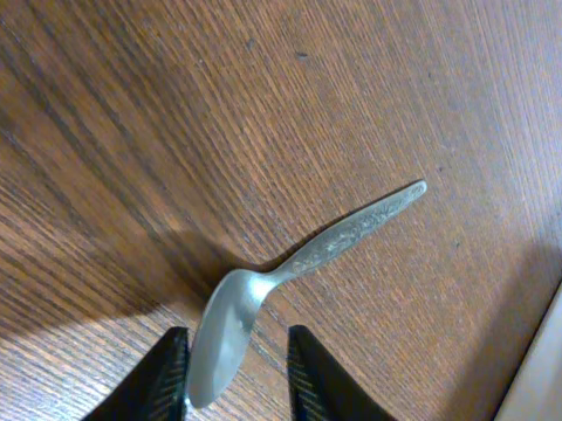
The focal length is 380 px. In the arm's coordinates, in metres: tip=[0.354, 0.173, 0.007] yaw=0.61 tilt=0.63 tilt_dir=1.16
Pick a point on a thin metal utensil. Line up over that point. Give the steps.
Thin metal utensil: at (246, 285)
Spot straight below the gripper: (203, 317)
Gap right in the image: about 0.016 m
Gap up in the image: about 0.007 m
Image right, in the arm's axes = (cos(yaw), sin(yaw)) = (cos(0.61), sin(0.61)) = (0.820, 0.573)
Image up, in the arm's axes = (-sin(yaw), cos(yaw)) = (-0.573, 0.820)
Move = gap right * image right + gap up * image up = 0.016 * (0.820, 0.573) + 0.007 * (-0.573, 0.820) = (0.009, 0.015) m
Target = tip + move = (0.354, 0.173) + (0.009, 0.015) = (0.363, 0.188) m
Distance to move = sqrt(0.009^2 + 0.015^2) = 0.017 m
Lined up before the move (within 0.02 m)? 0.017 < 0.02, so yes
